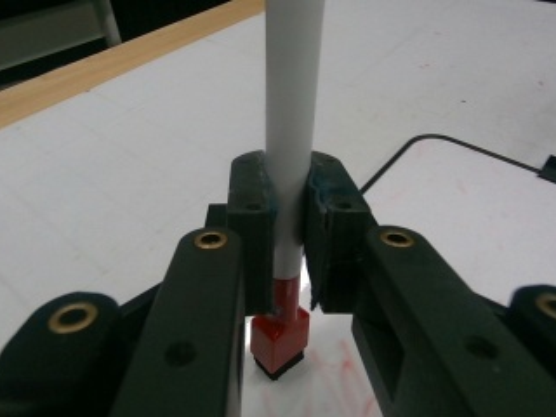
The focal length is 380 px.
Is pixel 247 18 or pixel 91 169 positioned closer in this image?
pixel 91 169

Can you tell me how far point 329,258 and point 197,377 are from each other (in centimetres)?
4.6

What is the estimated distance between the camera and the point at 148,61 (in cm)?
34.1

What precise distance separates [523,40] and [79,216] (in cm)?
38.6

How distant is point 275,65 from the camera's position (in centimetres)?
8.0

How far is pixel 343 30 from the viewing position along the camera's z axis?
14.10 inches

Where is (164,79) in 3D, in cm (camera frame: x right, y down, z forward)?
(-8.8, -10.0, 28.7)

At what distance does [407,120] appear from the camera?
0.810 ft

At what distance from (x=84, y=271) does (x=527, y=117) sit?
0.28 meters

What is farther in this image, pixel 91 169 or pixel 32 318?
pixel 91 169

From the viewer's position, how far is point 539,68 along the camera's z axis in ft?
0.99

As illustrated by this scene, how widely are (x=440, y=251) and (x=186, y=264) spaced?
5.20 inches

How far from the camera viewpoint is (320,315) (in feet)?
0.47

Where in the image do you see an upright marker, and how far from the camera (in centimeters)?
(292, 131), 8.8 centimeters

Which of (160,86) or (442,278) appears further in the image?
(160,86)

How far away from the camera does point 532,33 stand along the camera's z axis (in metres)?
0.35

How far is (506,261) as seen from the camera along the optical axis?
16.3 centimetres

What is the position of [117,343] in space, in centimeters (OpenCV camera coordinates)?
(-2.6, 2.2, 6.0)
